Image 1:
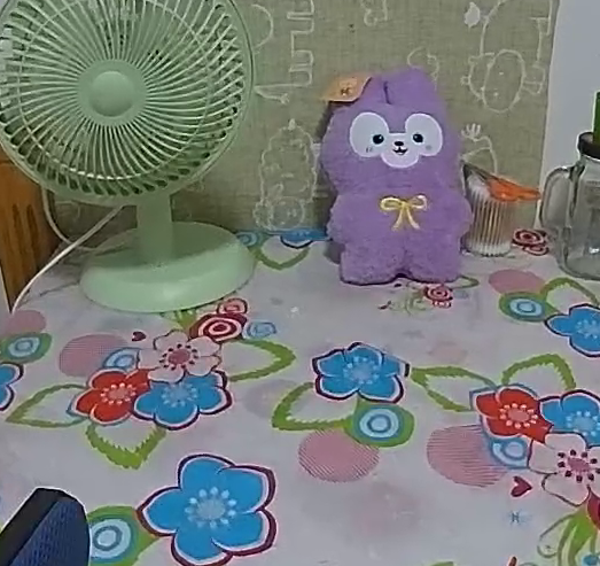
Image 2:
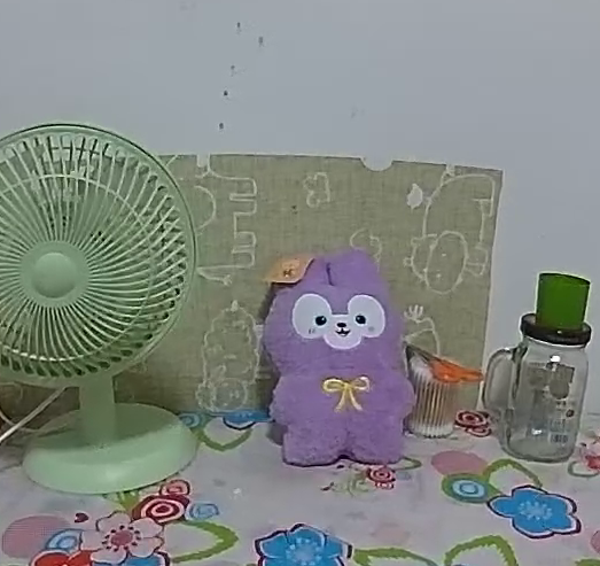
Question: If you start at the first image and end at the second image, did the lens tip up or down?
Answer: up

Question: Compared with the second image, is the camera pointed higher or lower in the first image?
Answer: lower

